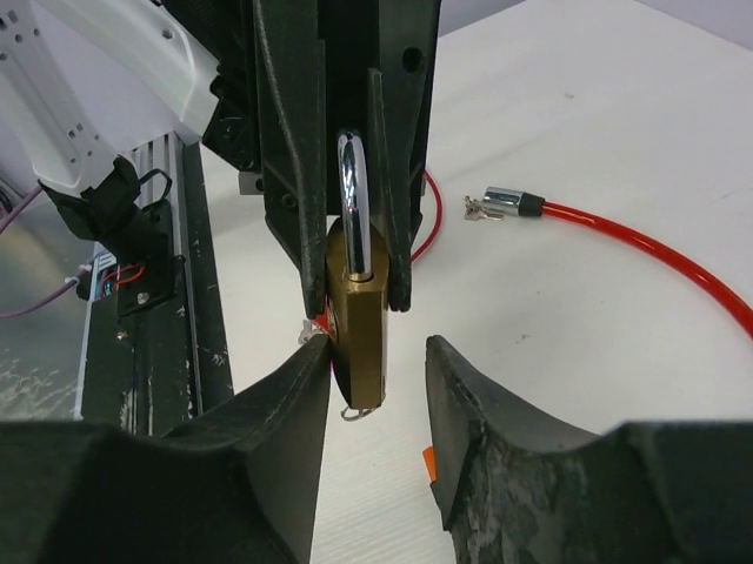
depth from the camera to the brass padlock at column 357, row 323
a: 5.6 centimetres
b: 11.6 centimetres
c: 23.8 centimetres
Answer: b: 11.6 centimetres
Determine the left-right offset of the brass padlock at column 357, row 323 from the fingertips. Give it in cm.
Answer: 0.5 centimetres left
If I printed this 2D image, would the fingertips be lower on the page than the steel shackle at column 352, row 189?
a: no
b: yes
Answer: b: yes
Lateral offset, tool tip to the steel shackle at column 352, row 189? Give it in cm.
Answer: 0.6 centimetres left
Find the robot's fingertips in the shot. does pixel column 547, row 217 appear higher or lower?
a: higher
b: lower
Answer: a: higher
